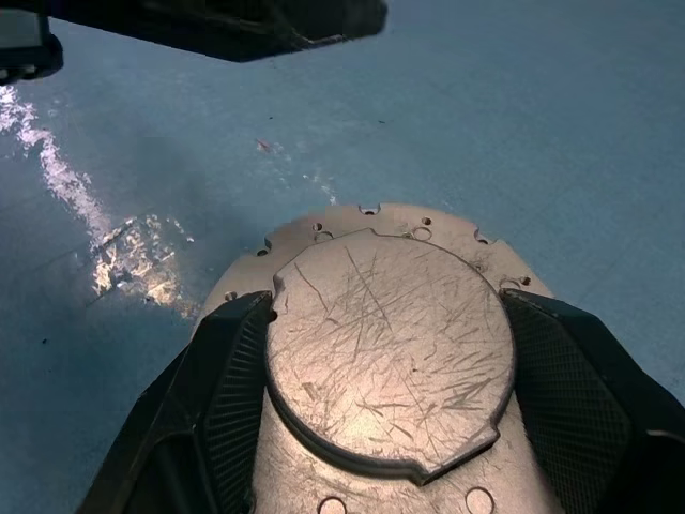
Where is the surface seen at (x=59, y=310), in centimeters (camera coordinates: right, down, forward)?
(-11.4, 2.2, 17.1)

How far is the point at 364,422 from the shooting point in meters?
0.080

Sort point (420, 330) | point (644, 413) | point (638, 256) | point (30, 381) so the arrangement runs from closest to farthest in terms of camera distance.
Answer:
point (644, 413) < point (420, 330) < point (30, 381) < point (638, 256)

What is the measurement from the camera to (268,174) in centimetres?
21.2

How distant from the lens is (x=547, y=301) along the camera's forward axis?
0.091m

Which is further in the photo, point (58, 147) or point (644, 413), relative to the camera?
point (58, 147)

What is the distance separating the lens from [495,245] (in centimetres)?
11.5

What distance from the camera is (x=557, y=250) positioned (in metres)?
0.193

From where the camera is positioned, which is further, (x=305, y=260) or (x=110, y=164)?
(x=110, y=164)

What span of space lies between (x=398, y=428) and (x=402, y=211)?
0.064 meters

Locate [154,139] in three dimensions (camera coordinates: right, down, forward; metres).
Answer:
(-0.098, -0.063, 0.224)

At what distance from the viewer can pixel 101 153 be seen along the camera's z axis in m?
0.218

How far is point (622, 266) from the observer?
18.8 centimetres

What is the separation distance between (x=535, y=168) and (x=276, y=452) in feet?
0.659

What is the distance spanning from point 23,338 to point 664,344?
25.3 cm

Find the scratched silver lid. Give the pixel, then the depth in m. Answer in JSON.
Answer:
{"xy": [387, 344], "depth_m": 0.091}

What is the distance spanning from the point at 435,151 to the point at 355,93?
6.2 centimetres

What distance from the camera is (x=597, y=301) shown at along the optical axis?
17.8cm
